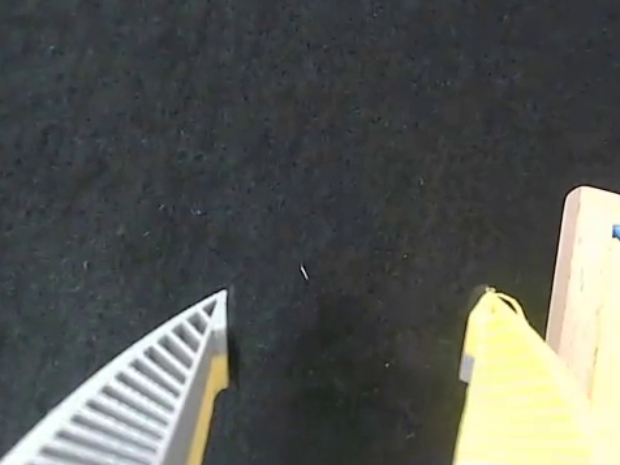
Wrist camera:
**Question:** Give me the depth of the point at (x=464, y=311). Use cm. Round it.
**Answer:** 17 centimeters.

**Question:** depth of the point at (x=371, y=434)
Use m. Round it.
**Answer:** 0.16 meters.

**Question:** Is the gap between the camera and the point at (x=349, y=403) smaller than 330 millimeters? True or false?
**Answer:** True.

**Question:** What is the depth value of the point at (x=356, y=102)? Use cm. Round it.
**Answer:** 19 centimeters.

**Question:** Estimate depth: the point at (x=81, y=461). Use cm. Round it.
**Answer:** 9 centimeters.

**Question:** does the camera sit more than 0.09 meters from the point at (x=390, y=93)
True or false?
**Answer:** True.

